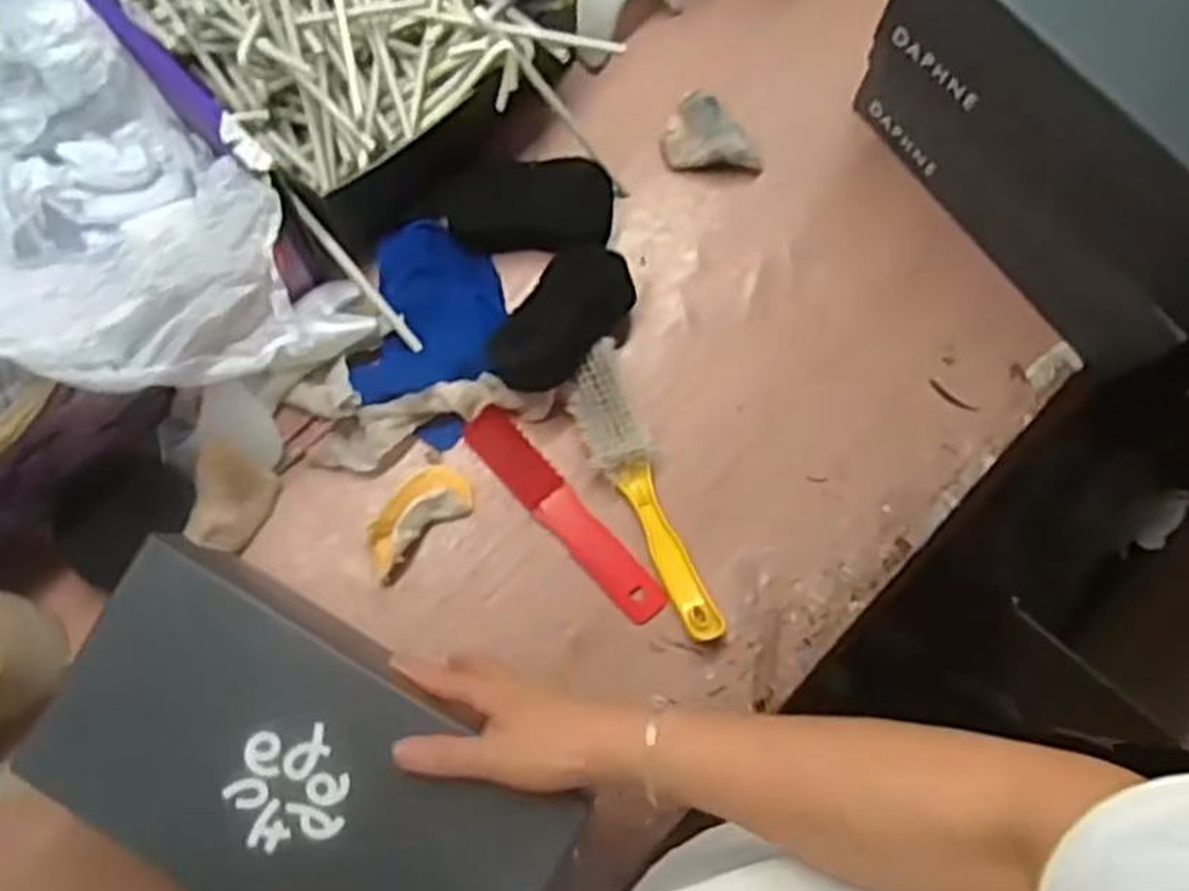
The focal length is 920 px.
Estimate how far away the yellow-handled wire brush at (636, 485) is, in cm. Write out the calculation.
Edges: (587, 356), (704, 646)
Real size parallel to the image plane ≈ 22.3 cm
Apparent size = √((704 - 587)² + (646 - 356)²) = 313 px
Depth = focal length · real size / apparent size = 920 · 22.3 / 313 = 65.5 cm
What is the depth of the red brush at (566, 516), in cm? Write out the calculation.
Edges: (475, 416), (655, 616)
Real size parallel to the image plane ≈ 19.5 cm
Apparent size = √((655 - 475)² + (616 - 416)²) = 269 px
Depth = focal length · real size / apparent size = 920 · 19.5 / 269 = 66.7 cm
